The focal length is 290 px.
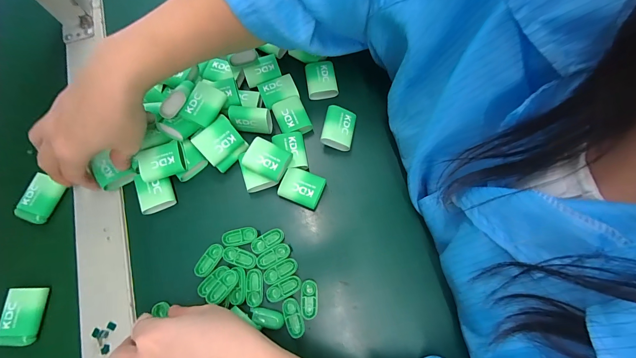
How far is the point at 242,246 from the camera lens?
295 mm

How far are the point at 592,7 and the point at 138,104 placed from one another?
0.31 meters

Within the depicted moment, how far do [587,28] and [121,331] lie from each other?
415 millimetres

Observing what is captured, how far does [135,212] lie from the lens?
1.025 ft

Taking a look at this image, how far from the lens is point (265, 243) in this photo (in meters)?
0.29

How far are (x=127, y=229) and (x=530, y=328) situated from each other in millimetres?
359

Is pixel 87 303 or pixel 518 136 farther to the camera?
pixel 87 303

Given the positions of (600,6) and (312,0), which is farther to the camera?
(312,0)

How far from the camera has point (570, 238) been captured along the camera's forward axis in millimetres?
169

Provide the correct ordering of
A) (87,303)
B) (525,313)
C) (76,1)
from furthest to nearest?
(76,1) > (87,303) > (525,313)

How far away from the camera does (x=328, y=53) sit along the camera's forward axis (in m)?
0.32

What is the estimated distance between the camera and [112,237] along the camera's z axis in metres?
0.30

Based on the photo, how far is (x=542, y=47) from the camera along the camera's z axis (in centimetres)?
16.7

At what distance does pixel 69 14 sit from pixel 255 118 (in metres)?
0.31

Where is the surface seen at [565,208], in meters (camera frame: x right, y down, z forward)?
(0.141, 0.017, 0.165)

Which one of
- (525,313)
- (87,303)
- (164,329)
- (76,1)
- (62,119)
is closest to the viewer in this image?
(525,313)

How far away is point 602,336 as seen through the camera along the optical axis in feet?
0.48

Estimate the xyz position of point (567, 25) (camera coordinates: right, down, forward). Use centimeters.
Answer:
(13.5, -8.3, 15.8)

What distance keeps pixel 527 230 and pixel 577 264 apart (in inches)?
1.26

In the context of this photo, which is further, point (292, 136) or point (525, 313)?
point (292, 136)

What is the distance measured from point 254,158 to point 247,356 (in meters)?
0.17

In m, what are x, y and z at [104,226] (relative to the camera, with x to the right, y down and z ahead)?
(-0.222, 0.050, 0.304)

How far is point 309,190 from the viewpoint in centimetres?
29.9
